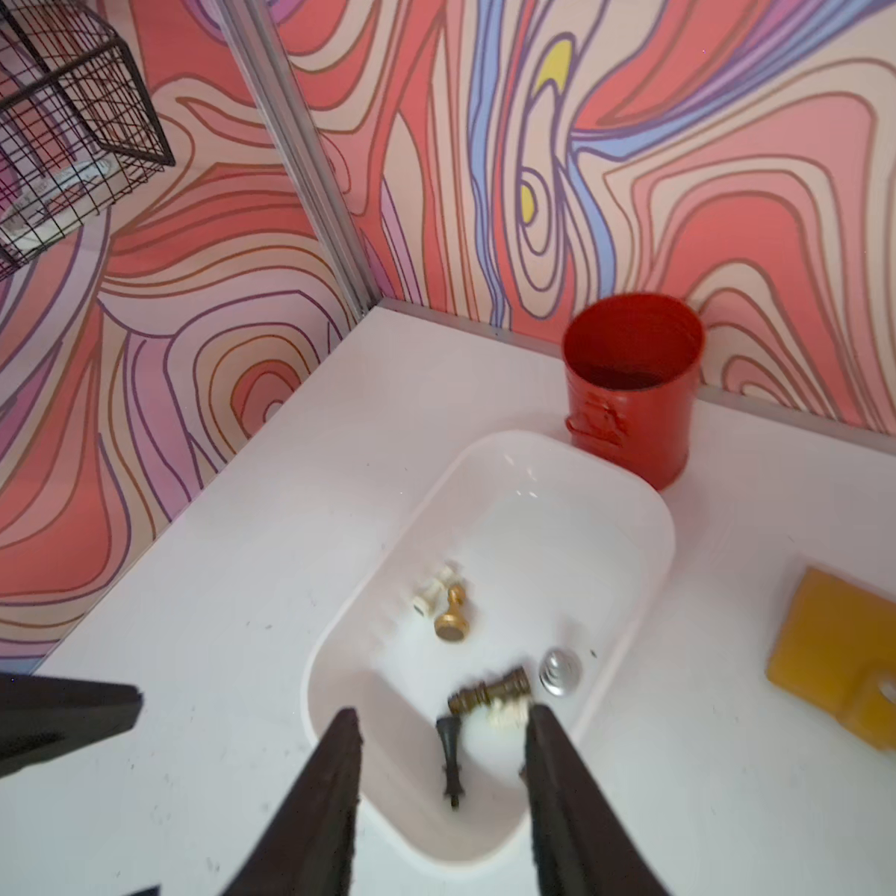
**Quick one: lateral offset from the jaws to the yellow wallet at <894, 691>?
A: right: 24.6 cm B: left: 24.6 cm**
A

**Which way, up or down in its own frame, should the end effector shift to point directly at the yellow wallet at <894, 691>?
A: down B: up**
A

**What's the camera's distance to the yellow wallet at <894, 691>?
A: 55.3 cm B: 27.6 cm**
B

